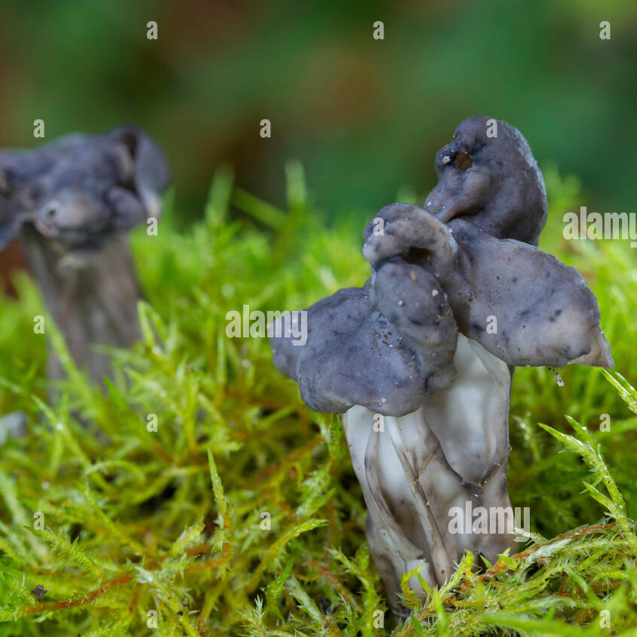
Which is the more faraway one, the lobed mushroom cap at (66,189) or the elfin saddle mushroom at (443,352)? Return JSON.
Answer: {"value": "lobed mushroom cap"}
Ranking the mushroom base at (436,472) and pixel (56,191) by distance from the camera, which comes out farther? Return JSON.
Answer: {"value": "pixel (56,191)"}
What distance is pixel (487,161) from the camera at in centimeters? Return JSON.
Answer: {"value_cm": 13.5}
Given 40 cm, is pixel (93,236) nearer the camera than that? Return JSON.
Answer: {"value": true}
